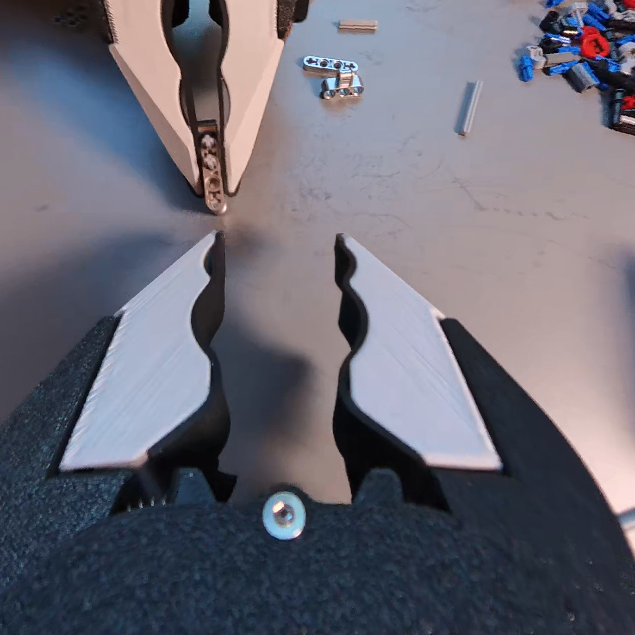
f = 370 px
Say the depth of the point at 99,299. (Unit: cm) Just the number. 16.0
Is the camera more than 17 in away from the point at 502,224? No.
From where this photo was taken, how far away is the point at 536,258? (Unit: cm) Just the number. 19.2
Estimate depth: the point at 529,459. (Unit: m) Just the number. 0.070
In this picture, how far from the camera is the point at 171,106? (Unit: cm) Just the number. 13.2
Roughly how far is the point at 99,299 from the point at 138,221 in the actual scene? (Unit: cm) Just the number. 4.2
